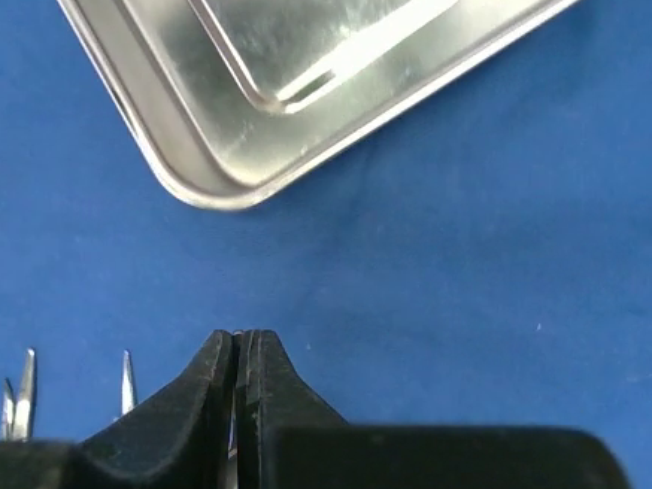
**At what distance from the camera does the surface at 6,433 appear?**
0.261 meters

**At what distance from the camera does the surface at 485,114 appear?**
0.214 meters

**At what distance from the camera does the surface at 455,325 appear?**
0.220 meters

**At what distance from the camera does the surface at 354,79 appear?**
0.223 meters

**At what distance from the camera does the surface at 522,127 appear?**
0.212 meters

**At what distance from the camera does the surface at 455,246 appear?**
0.219 meters

